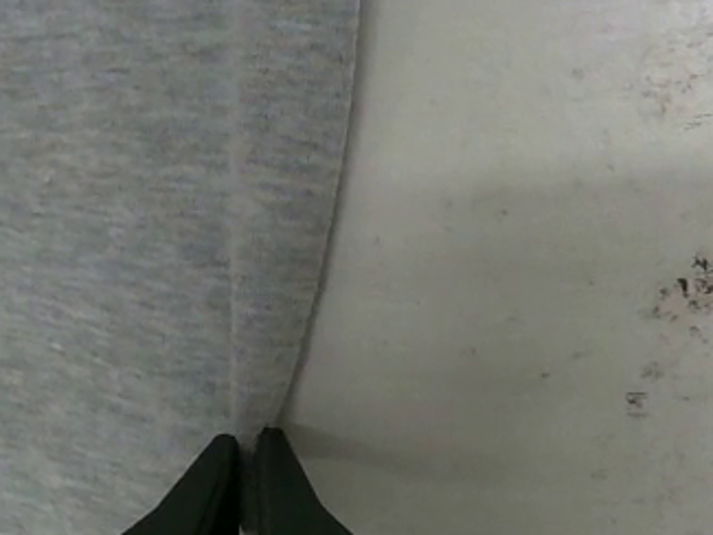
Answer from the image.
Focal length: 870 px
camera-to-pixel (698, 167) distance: 0.12 m
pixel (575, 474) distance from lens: 0.13 m
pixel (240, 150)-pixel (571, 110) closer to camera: pixel (571, 110)
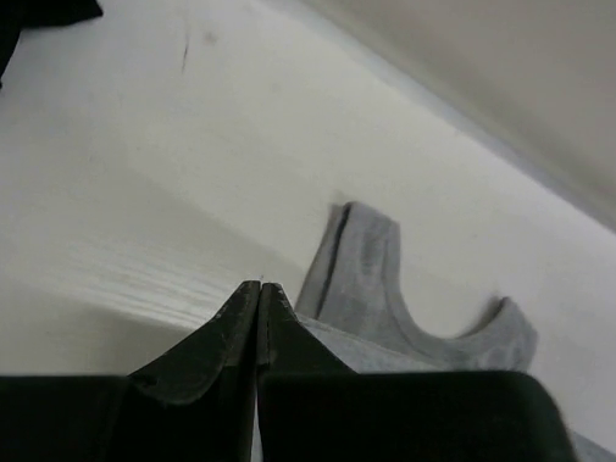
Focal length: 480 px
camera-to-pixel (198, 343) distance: 0.09 m
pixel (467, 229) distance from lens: 0.38 m
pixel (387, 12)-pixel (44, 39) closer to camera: pixel (44, 39)
